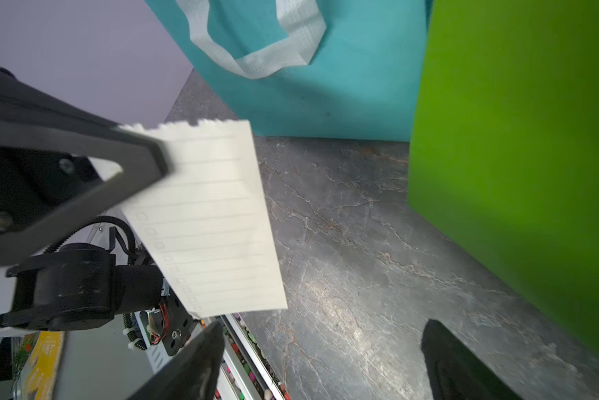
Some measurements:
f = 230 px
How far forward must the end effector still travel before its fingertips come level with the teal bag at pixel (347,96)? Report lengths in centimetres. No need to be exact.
about 16 centimetres

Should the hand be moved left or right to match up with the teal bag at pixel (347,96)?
right

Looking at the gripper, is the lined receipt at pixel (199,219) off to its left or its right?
left

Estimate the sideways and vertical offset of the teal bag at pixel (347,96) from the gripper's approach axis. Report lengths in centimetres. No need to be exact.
right 2 centimetres, up 7 centimetres

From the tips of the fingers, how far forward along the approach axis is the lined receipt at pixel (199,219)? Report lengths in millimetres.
about 40 millimetres

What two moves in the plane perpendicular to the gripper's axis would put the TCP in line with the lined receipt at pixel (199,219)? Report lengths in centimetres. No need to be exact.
left 6 centimetres, up 3 centimetres

